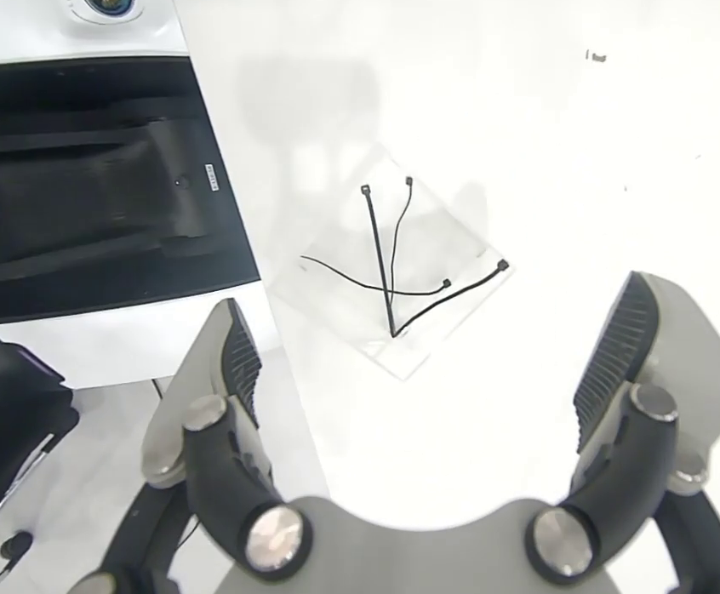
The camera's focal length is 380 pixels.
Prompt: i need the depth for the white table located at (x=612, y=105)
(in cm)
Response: The white table located at (x=612, y=105) sits 18.9 cm from the camera.

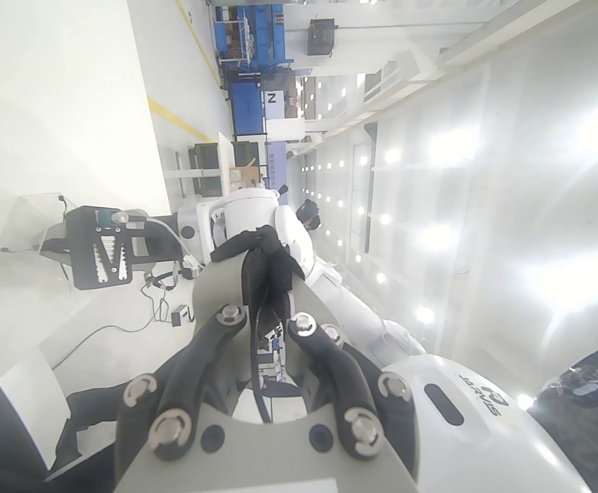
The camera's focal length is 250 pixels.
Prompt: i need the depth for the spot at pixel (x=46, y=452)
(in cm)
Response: The spot at pixel (x=46, y=452) sits 52.2 cm from the camera.

